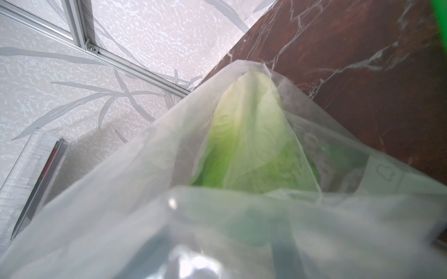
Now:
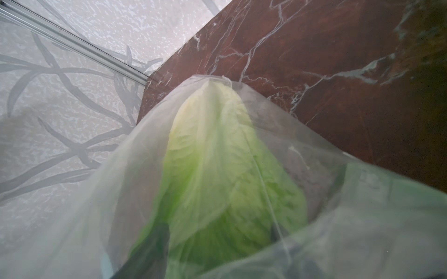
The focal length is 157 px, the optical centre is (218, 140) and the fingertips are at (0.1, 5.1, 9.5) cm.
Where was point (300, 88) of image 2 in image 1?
[316, 83]
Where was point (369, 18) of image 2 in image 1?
[375, 15]
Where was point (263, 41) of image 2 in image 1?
[285, 48]
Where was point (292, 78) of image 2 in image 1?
[309, 75]
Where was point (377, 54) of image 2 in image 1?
[383, 44]
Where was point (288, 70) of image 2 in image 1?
[306, 69]
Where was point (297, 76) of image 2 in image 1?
[313, 73]
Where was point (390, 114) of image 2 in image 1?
[393, 94]
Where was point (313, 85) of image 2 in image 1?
[327, 79]
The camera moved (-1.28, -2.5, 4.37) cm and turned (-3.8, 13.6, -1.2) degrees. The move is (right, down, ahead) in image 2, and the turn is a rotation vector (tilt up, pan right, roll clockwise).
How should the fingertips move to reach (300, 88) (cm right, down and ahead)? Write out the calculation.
Match in image 1: (316, 83)
Lens distortion: small
Corrected for the turn = (316, 83) rotated by (3.8, -13.6, 1.2) degrees = (273, 79)
Parallax in x = 273 - 300 = -27 px
Pixels from centre = 273 - 218 = 55 px
Depth = (focal length * move right - pixels from centre * move ahead) / parallax = (157 * (-1.28) - 55 * 4.37) / (-27) = (-200.96 - 240.35) / (-27) = -441.31 / (-27) = 16.3 cm
Right of the camera ≈ 8.5 cm
Down from the camera ≈ -5.0 cm
From the fingertips = (right, down, depth) - fingertips = (8.5, -5.0, 16.3) - (0.1, 5.1, 9.5) = (8.4, -10.1, 6.8) cm
Between the fingers? no
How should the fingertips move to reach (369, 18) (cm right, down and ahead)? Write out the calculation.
Match in image 1: (375, 15)
Lens distortion: small
Corrected for the turn = (375, 15) rotated by (3.8, -13.6, 1.2) degrees = (321, 25)
Parallax in x = 321 - 369 = -48 px
Pixels from centre = 321 - 218 = 103 px
Depth = (focal length * move right - pixels from centre * move ahead) / parallax = (157 * (-1.28) - 103 * 4.37) / (-48) = (-200.96 - 450.11) / (-48) = -651.07 / (-48) = 13.6 cm
Right of the camera ≈ 13.1 cm
Down from the camera ≈ -9.9 cm
From the fingertips = (right, down, depth) - fingertips = (13.1, -9.9, 13.6) - (0.1, 5.1, 9.5) = (13.0, -15.0, 4.1) cm
Between the fingers? no
